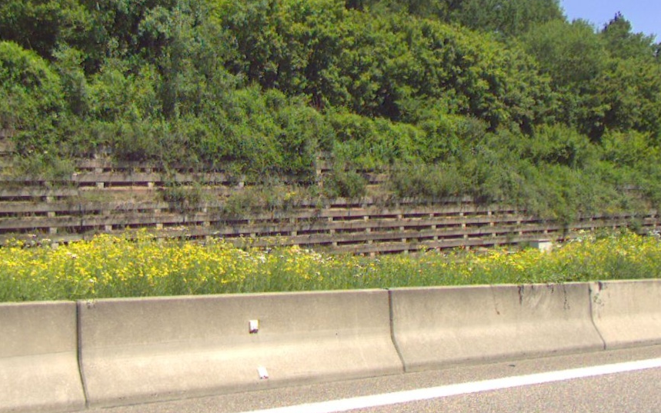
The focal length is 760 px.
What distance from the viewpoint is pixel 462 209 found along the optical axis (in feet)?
148

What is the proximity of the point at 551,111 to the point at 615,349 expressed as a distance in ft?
174

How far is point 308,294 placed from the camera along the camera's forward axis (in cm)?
757

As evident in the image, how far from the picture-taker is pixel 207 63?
1394 inches

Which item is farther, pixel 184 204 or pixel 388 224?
pixel 388 224

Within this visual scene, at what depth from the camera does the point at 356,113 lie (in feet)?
137

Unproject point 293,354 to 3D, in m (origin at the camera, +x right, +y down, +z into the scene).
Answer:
(-0.36, 1.35, 7.21)

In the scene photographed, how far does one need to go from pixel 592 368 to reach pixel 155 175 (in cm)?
2625

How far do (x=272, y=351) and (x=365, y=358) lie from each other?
1.08 metres

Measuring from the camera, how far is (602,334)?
1048cm

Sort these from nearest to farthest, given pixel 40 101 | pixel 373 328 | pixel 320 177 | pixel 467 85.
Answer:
pixel 373 328 < pixel 40 101 < pixel 320 177 < pixel 467 85

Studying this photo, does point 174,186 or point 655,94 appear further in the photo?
point 655,94

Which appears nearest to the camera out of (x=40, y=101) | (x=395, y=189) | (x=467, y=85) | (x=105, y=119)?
(x=40, y=101)

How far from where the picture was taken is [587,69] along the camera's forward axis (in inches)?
2525

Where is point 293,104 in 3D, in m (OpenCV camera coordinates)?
(-1.96, -4.93, 38.68)

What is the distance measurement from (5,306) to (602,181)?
52.8 meters

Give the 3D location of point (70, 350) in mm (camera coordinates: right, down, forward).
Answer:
(-2104, 1127, 5880)

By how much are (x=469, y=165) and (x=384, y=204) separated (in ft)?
24.3

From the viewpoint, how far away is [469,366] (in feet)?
27.7

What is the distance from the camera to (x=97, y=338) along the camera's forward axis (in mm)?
6012

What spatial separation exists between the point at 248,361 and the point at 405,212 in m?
35.1

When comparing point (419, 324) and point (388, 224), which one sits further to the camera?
point (388, 224)

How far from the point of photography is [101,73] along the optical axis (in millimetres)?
32368
